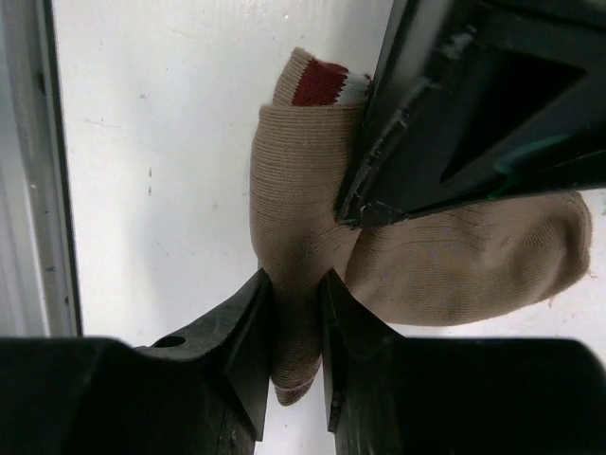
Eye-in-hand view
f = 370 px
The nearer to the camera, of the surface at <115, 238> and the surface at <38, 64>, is the surface at <38, 64>.
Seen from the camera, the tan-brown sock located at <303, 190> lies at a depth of 0.11 metres.
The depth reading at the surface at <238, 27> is 0.13 metres.
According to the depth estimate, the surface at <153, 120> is 0.14 metres from the camera.
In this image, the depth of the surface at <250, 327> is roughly 0.09 metres.
